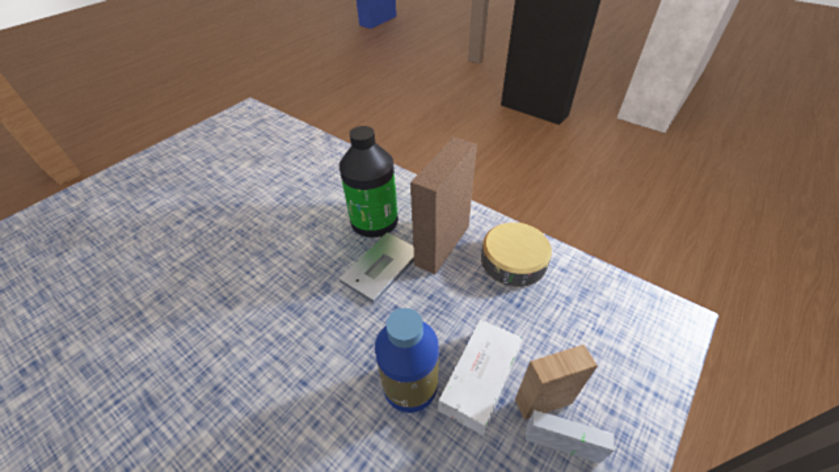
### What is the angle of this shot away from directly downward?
43 deg.

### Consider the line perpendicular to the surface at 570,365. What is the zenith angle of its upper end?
1 deg.

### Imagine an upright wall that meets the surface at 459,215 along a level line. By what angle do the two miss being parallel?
0 deg.

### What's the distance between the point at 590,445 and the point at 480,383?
10 centimetres.

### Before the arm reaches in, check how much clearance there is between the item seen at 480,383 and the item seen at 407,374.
1 centimetre.

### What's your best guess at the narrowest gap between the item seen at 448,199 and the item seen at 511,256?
4 centimetres.

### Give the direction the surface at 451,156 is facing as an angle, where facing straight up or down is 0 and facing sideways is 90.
0 deg.

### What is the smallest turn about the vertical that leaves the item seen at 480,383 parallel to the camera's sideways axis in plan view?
61 deg.

